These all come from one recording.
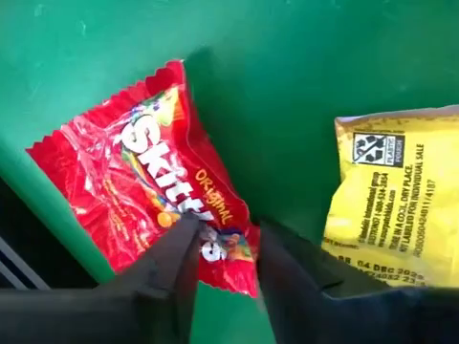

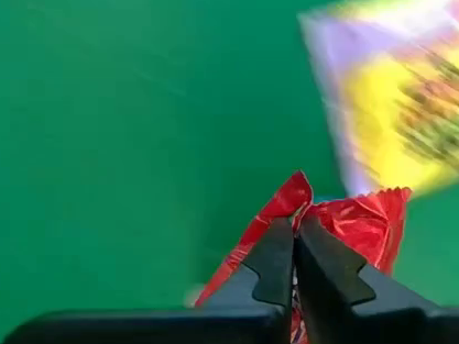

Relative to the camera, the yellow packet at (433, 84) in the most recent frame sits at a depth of 13.5cm.
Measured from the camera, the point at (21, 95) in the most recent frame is 14.1cm away.
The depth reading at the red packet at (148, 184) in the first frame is 9.1cm.
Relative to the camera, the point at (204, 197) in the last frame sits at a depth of 14.9cm.
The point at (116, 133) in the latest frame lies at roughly 14.4cm from the camera.
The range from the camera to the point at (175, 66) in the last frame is 13.7cm.
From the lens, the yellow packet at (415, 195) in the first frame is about 8.6cm away.
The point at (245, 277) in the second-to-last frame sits 9.8cm from the camera.
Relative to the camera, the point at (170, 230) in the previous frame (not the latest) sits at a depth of 8.8cm.
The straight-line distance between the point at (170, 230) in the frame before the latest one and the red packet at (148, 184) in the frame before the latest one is 1.5cm.
